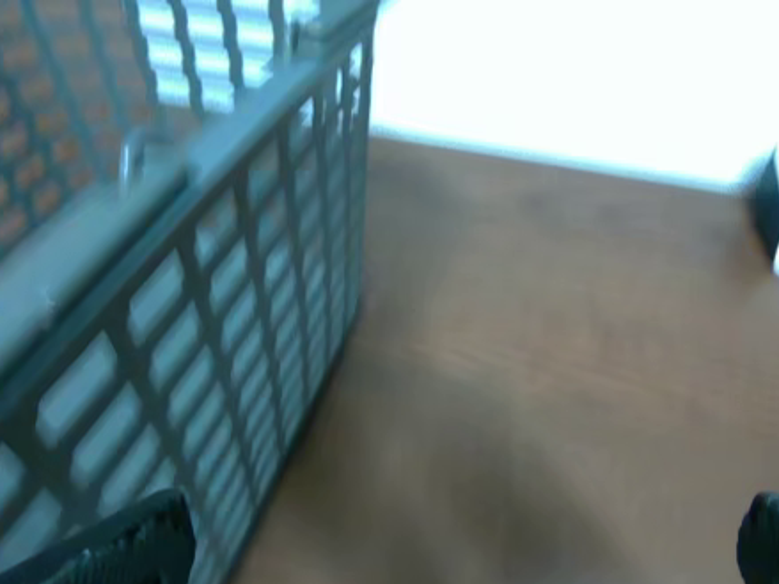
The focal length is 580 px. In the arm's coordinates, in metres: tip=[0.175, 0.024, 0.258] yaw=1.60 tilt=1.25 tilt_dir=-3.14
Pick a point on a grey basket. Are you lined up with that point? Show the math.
Grey basket: at (112, 364)
Where the gripper would land if lowered vertically: below the picture
Gap right in the picture ≈ -0.092 m
Gap up in the picture ≈ 0.059 m
Picture right, in the arm's axes = (cos(yaw), sin(yaw)) = (cos(1.60), sin(1.60)) = (-0.029, 1.000)
Picture up, in the arm's axes = (-sin(yaw), cos(yaw)) = (-1.000, -0.029)
Move = gap right × picture right + gap up × picture up = -0.092 × (-0.029, 1.000) + 0.059 × (-1.000, -0.029) = (-0.056, -0.094) m
Target = tip + move = (0.175, 0.024) + (-0.056, -0.094) = (0.119, -0.070) m
Length of the move = √((-0.056)² + (-0.094)²) = 0.109 m
Lined up (within 0.02 m)? 0.109 ≥ 0.02, so no
